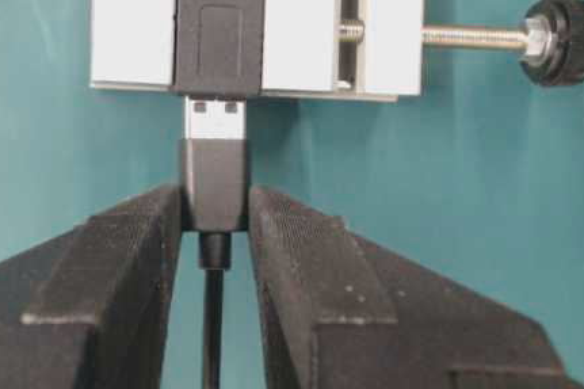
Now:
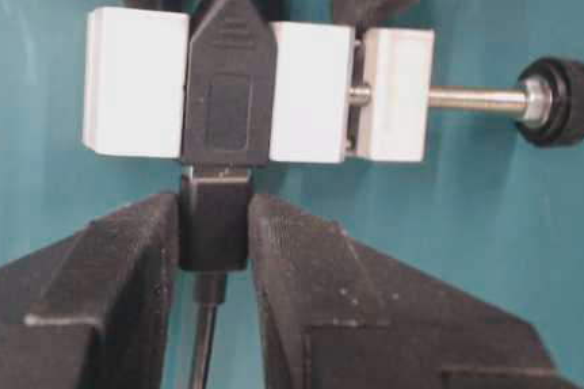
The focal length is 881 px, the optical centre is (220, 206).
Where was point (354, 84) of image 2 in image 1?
[345, 20]
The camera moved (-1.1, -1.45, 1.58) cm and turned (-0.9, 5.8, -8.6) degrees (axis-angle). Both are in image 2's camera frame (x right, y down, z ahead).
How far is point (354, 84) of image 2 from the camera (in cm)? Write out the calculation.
Match in image 1: (345, 20)
Lens distortion: small
Without the rotation = (345, 20) rotated by (0.9, -5.8, 8.6) degrees = (283, 22)
Disparity in x = 283 - 354 = -71 px
Pixels from centre = 283 - 220 = 63 px
Depth = (focal length × move right - pixels from centre × move ahead) / disparity = (881 × (-1.1) - 63 × 1.58) / (-71) = (-969.1 - 99.54) / (-71) = -1068.64 / (-71) = 15.1 cm
